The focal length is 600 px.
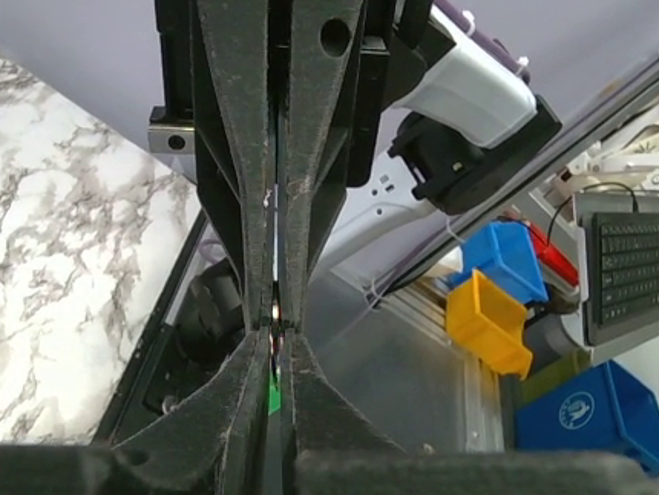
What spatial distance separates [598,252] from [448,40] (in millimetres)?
413

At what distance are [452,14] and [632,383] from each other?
237.0cm

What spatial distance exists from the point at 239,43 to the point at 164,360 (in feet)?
1.824

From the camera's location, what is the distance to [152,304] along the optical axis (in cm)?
69.9

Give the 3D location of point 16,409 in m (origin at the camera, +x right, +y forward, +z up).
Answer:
(-0.288, 0.530, -0.149)

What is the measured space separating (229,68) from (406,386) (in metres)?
0.816

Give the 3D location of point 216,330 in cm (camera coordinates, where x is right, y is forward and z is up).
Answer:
(-11.6, 60.8, -8.5)

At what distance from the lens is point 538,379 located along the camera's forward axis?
9.027 ft

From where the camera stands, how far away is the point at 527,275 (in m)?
1.143

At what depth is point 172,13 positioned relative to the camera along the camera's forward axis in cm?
17.6

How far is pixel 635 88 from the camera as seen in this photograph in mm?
711

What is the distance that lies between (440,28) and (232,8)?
20.2 centimetres

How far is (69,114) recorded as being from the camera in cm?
78.8

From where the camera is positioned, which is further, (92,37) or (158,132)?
(92,37)

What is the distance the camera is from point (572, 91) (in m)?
0.746

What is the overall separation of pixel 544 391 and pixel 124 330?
241.3 cm

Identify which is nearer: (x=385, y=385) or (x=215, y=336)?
(x=215, y=336)

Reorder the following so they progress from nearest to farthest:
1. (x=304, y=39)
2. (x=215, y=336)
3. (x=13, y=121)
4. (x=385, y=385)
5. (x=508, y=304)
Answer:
(x=304, y=39) → (x=215, y=336) → (x=13, y=121) → (x=385, y=385) → (x=508, y=304)

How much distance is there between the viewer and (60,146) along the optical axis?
747mm

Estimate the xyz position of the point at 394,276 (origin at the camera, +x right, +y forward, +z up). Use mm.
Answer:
(101, 951, -46)

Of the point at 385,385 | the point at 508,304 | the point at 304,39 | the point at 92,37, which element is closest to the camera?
the point at 304,39

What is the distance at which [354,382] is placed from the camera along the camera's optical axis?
0.843m

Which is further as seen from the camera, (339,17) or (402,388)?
(402,388)
